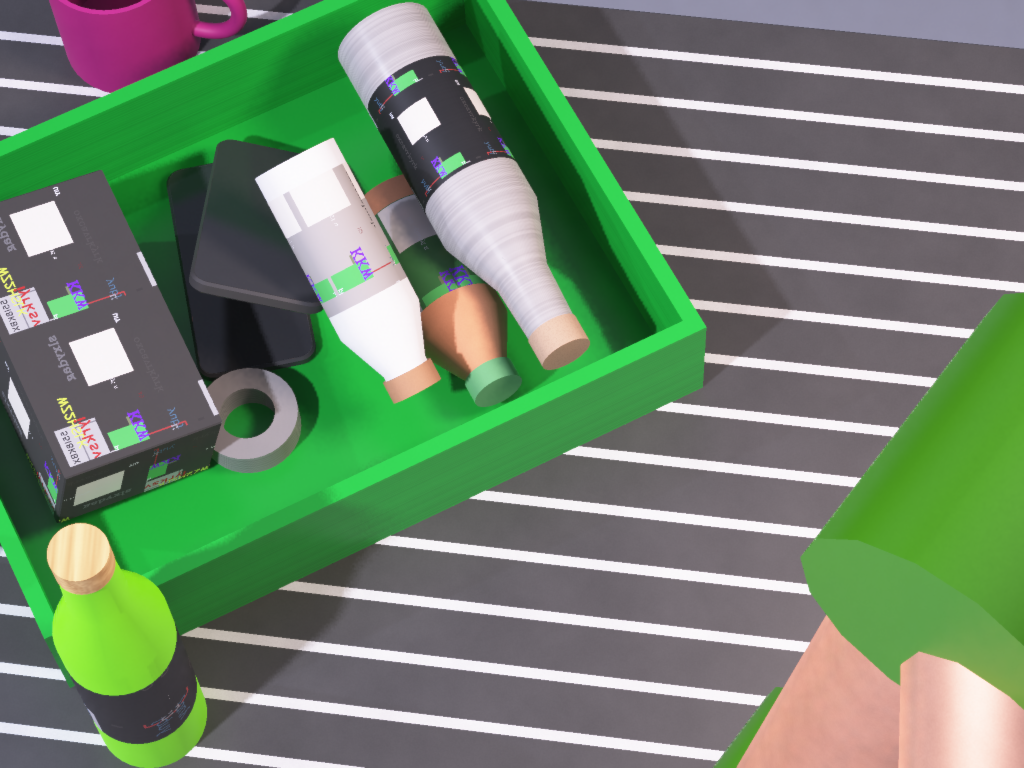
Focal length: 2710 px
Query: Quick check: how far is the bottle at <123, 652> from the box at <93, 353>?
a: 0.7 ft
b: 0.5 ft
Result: a: 0.7 ft
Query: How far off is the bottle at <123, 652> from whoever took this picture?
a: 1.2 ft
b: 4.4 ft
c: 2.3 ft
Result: b: 4.4 ft
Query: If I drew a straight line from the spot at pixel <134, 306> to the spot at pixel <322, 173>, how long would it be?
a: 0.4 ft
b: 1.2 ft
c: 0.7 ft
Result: a: 0.4 ft
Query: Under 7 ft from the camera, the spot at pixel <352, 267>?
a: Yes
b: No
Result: a: Yes
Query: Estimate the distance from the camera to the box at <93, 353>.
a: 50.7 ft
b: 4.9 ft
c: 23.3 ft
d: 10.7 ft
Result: b: 4.9 ft
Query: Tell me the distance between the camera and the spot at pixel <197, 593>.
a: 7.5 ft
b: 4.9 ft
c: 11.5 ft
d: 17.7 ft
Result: b: 4.9 ft
